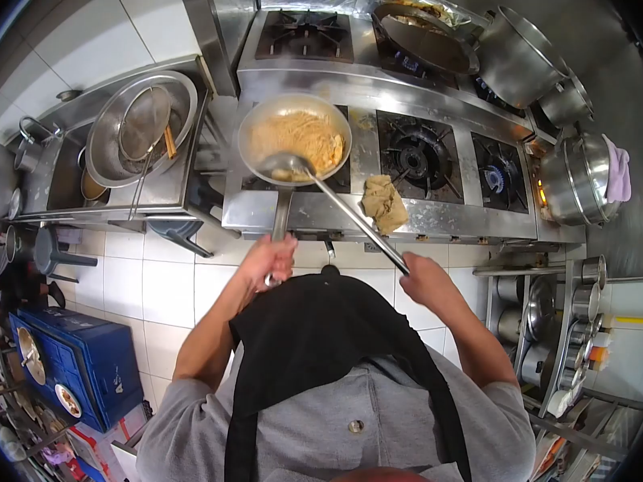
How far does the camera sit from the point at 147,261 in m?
1.319

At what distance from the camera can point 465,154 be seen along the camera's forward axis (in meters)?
0.743

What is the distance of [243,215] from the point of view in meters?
0.657

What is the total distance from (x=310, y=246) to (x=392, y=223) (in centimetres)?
81.8

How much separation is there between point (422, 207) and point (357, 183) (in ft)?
0.700

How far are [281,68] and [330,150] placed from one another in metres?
0.324

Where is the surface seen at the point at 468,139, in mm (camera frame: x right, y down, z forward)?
(555, -379, 755)

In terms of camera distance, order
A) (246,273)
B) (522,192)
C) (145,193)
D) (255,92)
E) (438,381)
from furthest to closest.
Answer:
1. (522,192)
2. (255,92)
3. (145,193)
4. (246,273)
5. (438,381)

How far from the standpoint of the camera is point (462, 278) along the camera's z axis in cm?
156.0

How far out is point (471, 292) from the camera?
5.094 ft

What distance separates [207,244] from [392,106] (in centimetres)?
118.9

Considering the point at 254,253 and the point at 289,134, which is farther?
the point at 289,134

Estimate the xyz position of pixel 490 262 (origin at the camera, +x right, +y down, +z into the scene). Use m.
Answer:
(1.307, 0.171, 1.578)

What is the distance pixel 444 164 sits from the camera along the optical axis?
72.8 centimetres

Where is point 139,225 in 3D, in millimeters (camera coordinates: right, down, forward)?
(-1115, -90, 1211)

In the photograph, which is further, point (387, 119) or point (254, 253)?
point (387, 119)

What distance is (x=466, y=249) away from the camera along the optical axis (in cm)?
155.5

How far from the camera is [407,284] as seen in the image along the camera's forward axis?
430mm

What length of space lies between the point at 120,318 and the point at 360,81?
1910 millimetres

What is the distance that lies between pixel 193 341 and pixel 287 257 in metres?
0.231

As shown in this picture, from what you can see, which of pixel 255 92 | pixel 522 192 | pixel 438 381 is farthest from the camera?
pixel 522 192

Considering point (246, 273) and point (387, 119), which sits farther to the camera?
point (387, 119)

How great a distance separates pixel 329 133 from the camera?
0.618 meters
